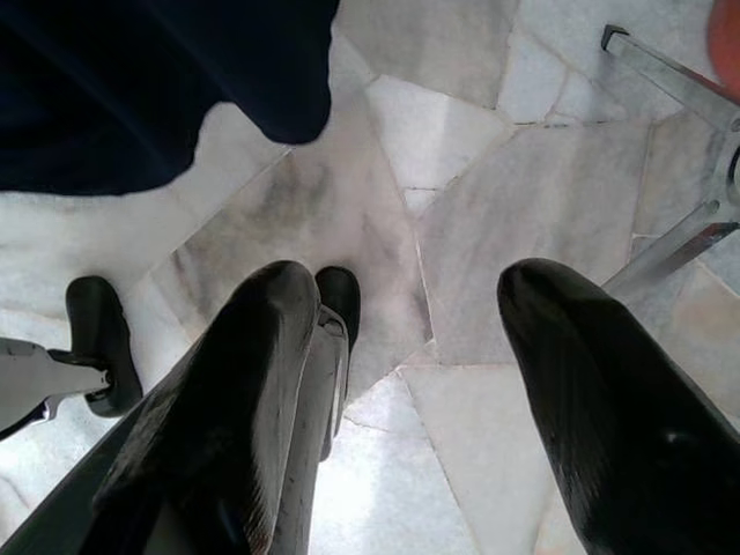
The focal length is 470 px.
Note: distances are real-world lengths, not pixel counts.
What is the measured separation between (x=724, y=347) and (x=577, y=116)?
38.6 cm

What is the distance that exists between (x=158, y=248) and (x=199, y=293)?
3.24 inches

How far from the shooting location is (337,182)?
63.0 cm

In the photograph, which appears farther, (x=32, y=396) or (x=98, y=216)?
(x=98, y=216)

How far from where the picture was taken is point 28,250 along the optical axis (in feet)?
2.114

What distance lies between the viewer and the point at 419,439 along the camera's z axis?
0.665 metres

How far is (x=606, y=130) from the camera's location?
2.054ft

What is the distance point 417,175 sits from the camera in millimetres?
630

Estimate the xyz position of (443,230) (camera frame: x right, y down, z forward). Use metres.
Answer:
(0.100, -0.056, 0.637)

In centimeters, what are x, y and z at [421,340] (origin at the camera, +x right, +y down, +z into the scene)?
(7.2, 9.6, 65.0)

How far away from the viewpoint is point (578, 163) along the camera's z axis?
63.1cm

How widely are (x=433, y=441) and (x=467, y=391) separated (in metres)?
0.088

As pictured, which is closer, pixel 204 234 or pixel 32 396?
pixel 32 396

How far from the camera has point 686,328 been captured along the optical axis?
0.652 metres

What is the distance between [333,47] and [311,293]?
23.51 inches

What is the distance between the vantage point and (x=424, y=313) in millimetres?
647

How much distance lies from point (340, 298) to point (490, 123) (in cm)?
31.0

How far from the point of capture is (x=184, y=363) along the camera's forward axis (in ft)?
0.227

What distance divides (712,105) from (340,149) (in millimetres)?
404

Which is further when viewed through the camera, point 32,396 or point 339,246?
point 339,246

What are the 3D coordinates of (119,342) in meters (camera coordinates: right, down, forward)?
(-0.340, 0.097, 0.630)
